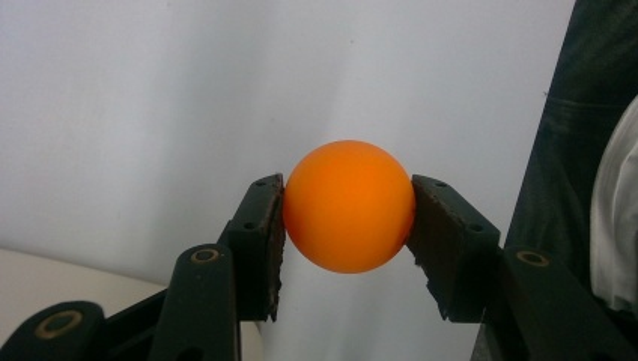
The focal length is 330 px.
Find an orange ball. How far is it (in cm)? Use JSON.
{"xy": [348, 193], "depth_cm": 7.6}
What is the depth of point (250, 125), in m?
0.227
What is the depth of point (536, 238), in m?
0.324
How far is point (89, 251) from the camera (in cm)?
24.6
